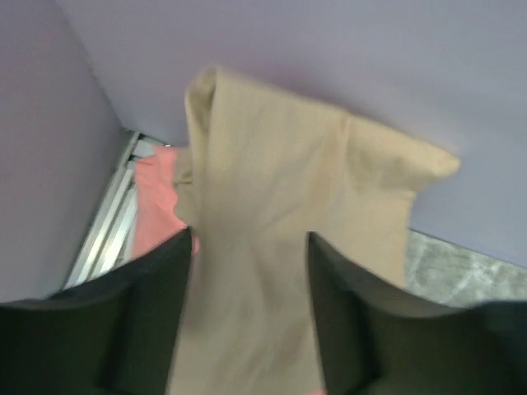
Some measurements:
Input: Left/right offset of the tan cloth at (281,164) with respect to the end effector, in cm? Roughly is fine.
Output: 2 cm to the right.
